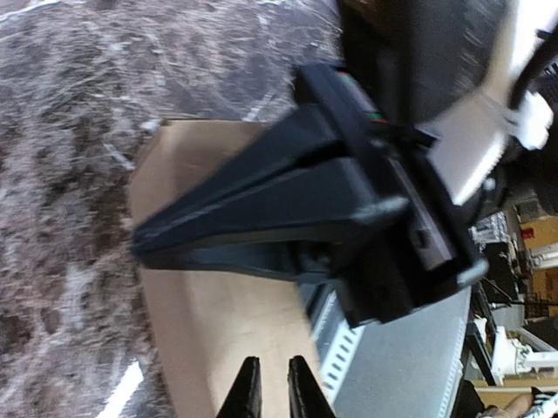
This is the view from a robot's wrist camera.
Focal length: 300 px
- What is the depth gap between the gripper fingertips and the cardboard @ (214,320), along the approach direction only in m?
- 0.027 m along the approach axis.
- Which side of the fingers is the cardboard on, and how far over in m?
- It's 0.027 m left.
